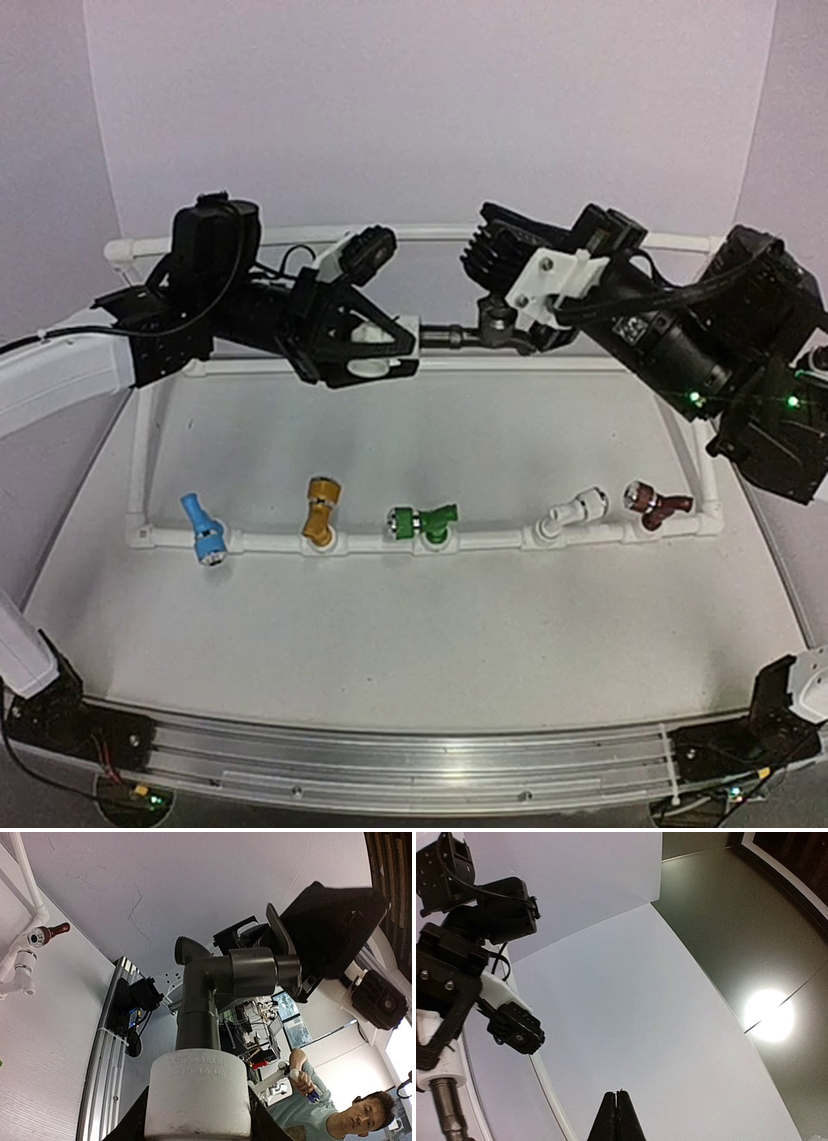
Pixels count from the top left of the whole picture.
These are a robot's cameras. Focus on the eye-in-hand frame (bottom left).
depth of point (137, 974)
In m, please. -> Roughly 0.80 metres.
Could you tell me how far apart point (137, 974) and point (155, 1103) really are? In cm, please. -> Somewhere around 77 centimetres.
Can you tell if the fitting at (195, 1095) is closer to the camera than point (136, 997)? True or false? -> true
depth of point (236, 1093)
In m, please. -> 0.06 metres from the camera.
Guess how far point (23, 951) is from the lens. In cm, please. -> Roughly 28 centimetres from the viewpoint.
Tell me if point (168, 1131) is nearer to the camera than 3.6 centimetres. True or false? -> false
